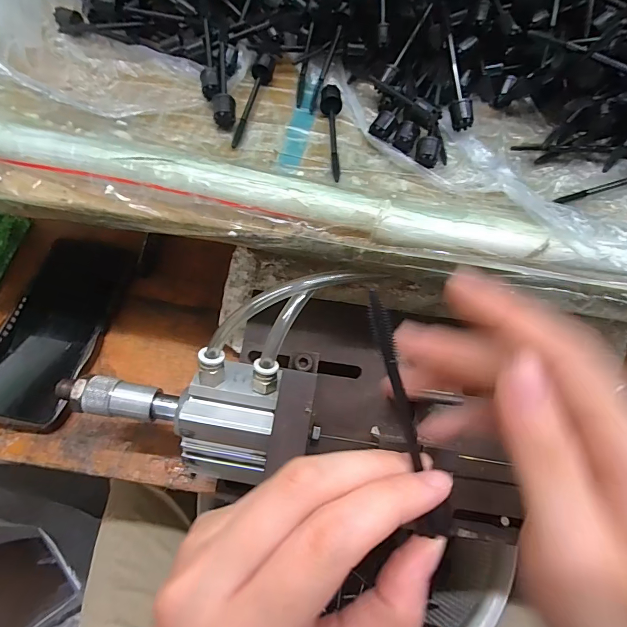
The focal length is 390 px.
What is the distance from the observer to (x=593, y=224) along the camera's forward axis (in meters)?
0.203

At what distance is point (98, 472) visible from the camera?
11.13 inches

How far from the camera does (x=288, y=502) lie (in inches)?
4.60

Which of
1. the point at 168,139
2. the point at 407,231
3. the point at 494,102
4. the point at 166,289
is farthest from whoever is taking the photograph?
the point at 166,289

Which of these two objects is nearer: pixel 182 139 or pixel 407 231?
pixel 407 231

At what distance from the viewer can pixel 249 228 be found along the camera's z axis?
0.221m

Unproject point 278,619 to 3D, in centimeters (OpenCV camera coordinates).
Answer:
(-0.9, 7.8, 9.9)

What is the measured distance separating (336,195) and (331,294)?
0.106 meters

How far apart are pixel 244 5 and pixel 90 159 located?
0.564 ft

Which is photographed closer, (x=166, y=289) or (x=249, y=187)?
(x=249, y=187)

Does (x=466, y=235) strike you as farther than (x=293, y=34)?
No

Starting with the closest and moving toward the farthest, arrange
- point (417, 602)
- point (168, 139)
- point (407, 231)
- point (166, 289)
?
point (417, 602) < point (407, 231) < point (168, 139) < point (166, 289)

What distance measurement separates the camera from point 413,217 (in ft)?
0.691

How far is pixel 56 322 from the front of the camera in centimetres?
32.0

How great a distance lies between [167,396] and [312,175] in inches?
6.49

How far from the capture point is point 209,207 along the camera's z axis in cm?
22.0

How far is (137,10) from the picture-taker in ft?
0.970

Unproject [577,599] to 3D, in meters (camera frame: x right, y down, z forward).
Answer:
(0.076, 0.082, 0.112)

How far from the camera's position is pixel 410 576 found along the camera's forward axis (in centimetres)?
12.8

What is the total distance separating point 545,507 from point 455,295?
7.3 cm

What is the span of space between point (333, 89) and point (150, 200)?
0.146m

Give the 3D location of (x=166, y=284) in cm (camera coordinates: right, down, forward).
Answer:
(-13.5, -2.7, 36.1)

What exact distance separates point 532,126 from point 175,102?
0.819ft
